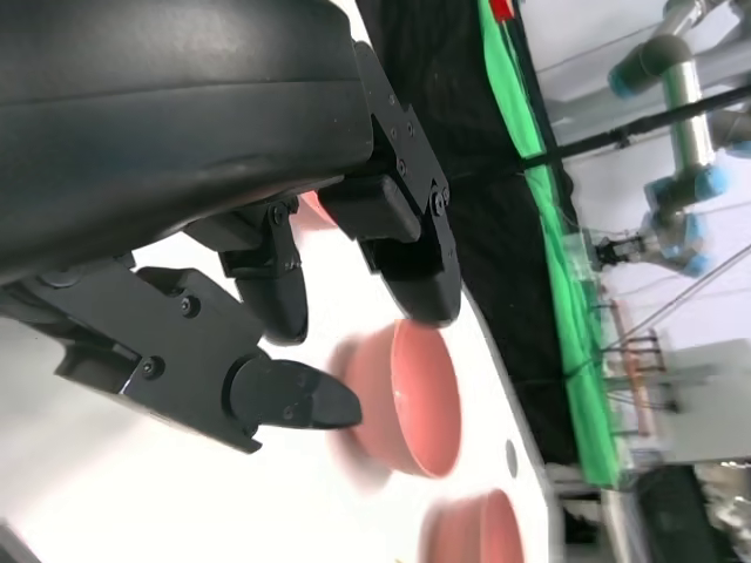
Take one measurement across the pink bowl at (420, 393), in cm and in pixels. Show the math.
Actual span ≈ 10.2 cm
Edges: (392, 325), (416, 474)
Span in pixels = √((416 - 392)² + (474 - 325)²) = 151 px
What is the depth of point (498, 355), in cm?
107.1
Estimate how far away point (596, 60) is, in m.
1.955
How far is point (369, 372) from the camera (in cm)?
32.2
